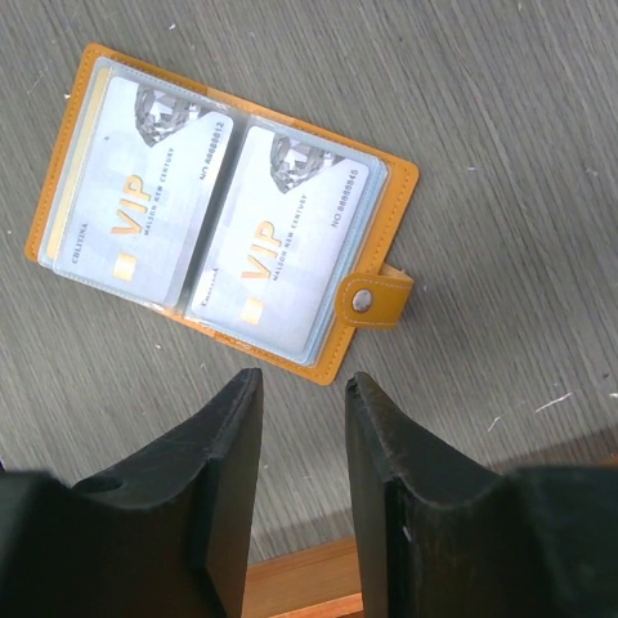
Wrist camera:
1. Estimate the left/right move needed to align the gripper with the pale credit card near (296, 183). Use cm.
0.3cm to the left
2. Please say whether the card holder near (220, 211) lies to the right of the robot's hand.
No
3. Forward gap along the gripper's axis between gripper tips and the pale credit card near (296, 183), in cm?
10.9cm
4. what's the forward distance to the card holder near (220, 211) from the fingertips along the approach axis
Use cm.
10.6cm
